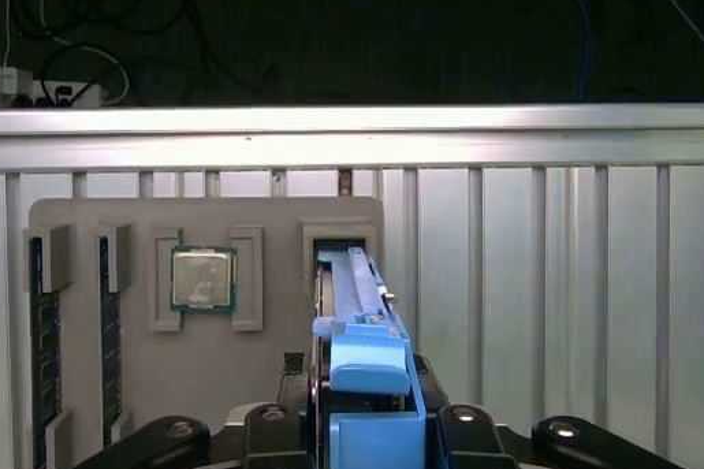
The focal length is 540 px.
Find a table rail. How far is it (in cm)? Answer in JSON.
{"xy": [328, 137], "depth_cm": 33.0}
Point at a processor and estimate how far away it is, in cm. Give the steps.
Pixel: (202, 279)
Edge pixels: (171, 278), (234, 278)
Span in pixels = 234 - 171 = 63 px
Physical span ≈ 3.6 cm
Distance from the camera = focal length · physical span / span in pixels = 540 · 3.6 / 63 = 30.9 cm
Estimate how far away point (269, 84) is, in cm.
115.8
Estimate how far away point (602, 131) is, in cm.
33.5
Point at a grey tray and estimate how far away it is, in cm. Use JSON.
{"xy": [205, 379], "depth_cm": 32.1}
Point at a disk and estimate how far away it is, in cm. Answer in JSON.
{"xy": [350, 290], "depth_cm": 18.7}
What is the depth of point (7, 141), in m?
0.32
